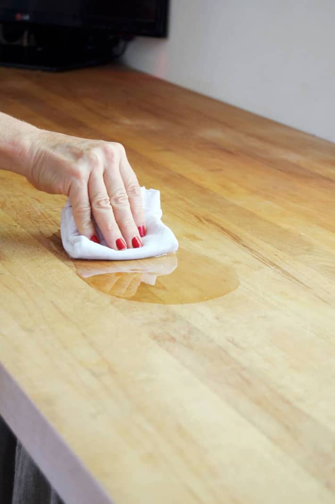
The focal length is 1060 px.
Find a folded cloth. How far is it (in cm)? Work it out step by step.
Pixel: (102, 251)
Opposite edges: (62, 241), (170, 229)
Apparent size = sqrt((170 - 62)**2 + (241 - 229)**2) = 109 px
Actual size ~ 10.5 cm
Depth = focal length * actual size / apparent size = 1060 * 10.5 / 109 = 102.1 cm
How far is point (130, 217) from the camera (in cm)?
104.0
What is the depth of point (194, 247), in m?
1.07
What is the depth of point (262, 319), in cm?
92.4
